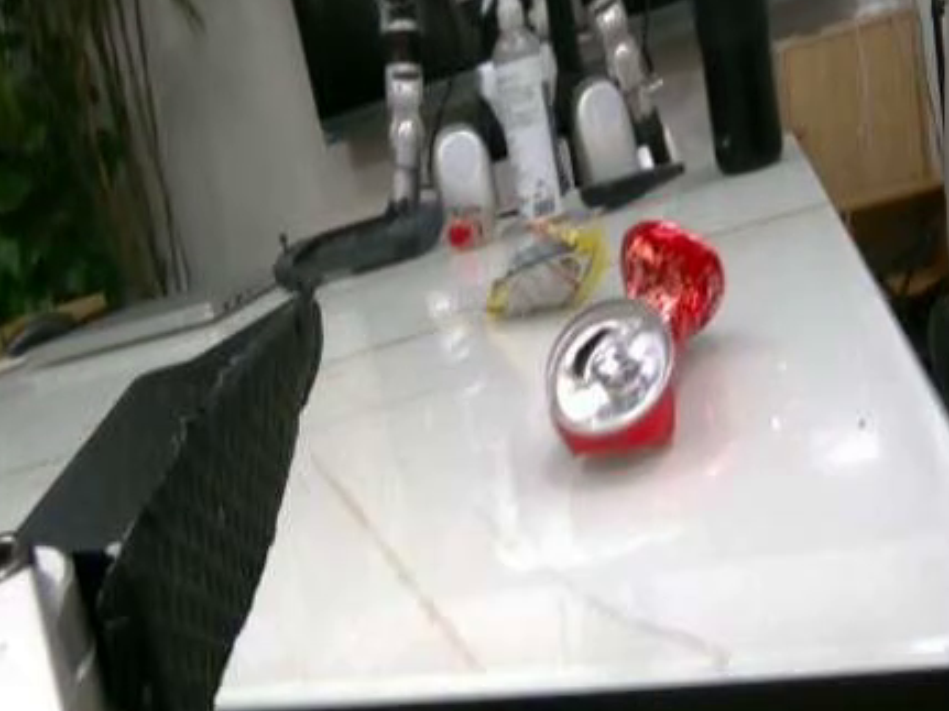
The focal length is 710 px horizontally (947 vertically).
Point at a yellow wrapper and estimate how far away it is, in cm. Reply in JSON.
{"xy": [540, 269], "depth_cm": 47.8}
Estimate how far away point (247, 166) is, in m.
2.904
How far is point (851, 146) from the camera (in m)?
2.108
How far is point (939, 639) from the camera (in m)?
0.171
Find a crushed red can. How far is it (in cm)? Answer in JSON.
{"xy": [624, 357], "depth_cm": 29.0}
